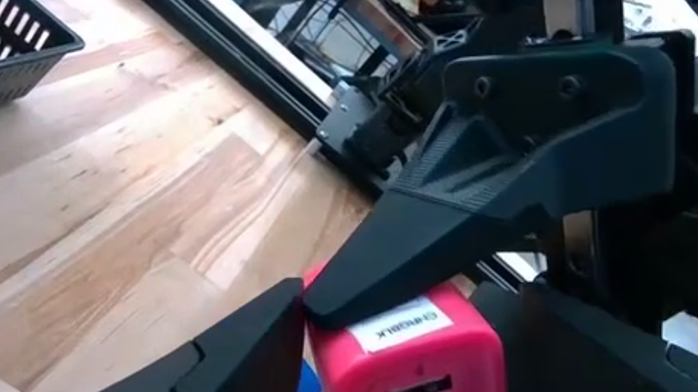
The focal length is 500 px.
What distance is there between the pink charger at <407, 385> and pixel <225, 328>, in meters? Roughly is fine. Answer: Straight line: 0.03m.
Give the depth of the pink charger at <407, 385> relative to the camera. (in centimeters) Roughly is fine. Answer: It's about 8cm away.
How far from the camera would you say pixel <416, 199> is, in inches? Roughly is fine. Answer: 4in or so.
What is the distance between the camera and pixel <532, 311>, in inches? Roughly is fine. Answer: It's about 4in away.
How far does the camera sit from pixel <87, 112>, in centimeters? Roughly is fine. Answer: It's roughly 34cm from the lens.
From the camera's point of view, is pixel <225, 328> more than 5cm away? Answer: Yes.
